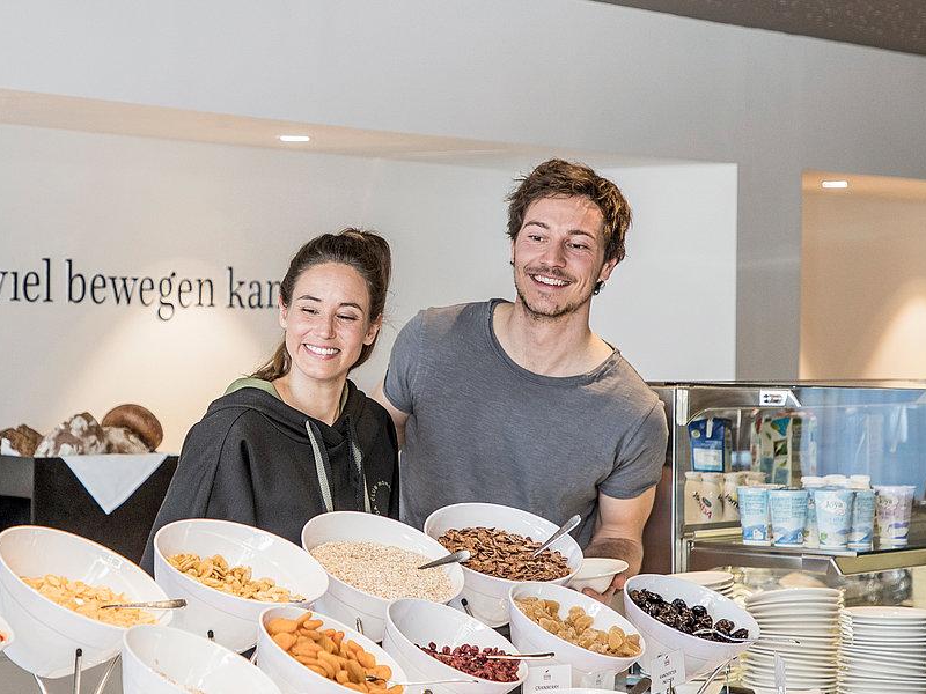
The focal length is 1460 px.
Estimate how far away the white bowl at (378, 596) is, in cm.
208.0
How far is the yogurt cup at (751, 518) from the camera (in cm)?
274.0
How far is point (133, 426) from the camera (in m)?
4.090
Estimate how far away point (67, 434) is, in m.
3.877
